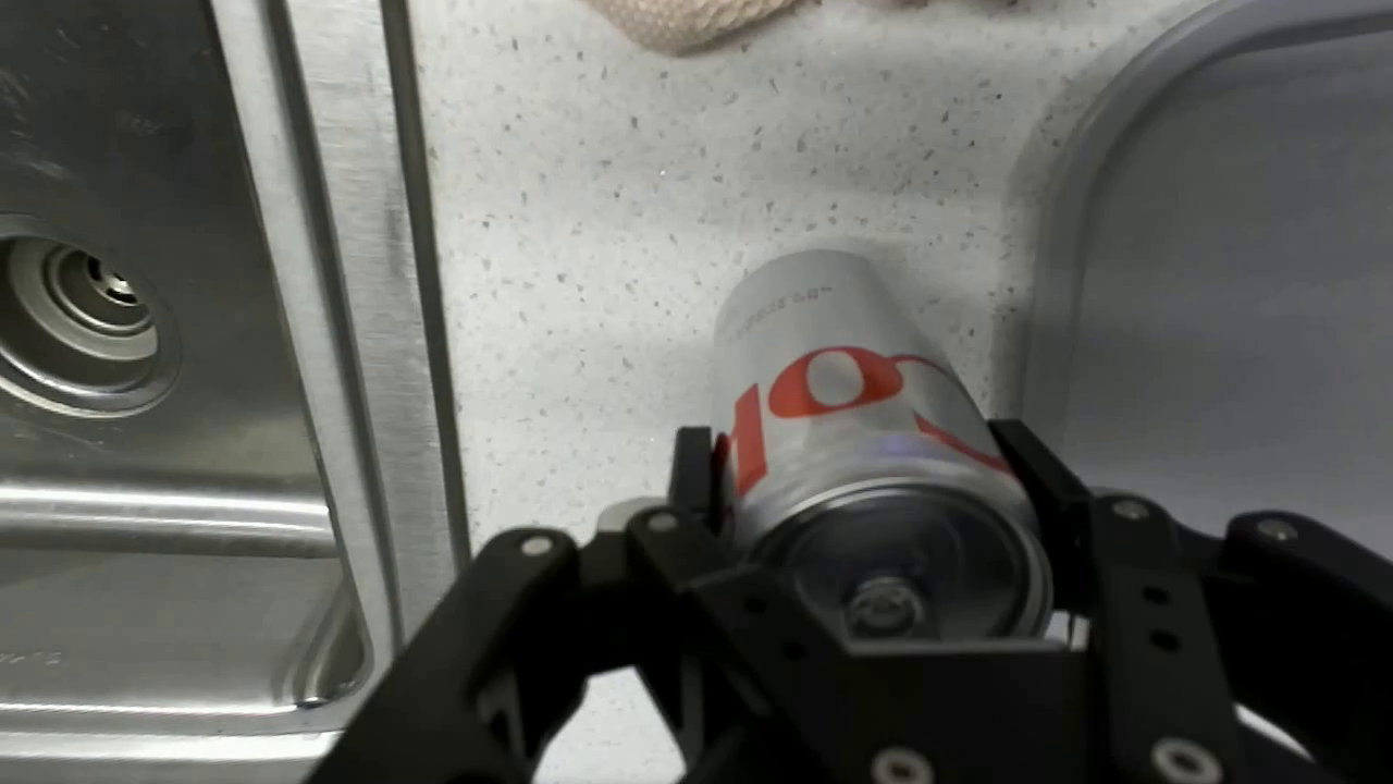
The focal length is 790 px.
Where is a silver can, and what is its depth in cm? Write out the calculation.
Position in the image: (853, 435)
Opposite edges: (723, 460), (992, 436)
Apparent size = sqrt((992 - 723)**2 + (460 - 436)**2) = 270 px
True size ~ 4.9 cm
Distance = focal length * true size / apparent size = 790 * 4.9 / 270 = 14.3 cm
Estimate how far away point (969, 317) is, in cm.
26.1
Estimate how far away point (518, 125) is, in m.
0.22
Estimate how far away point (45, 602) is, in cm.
41.4
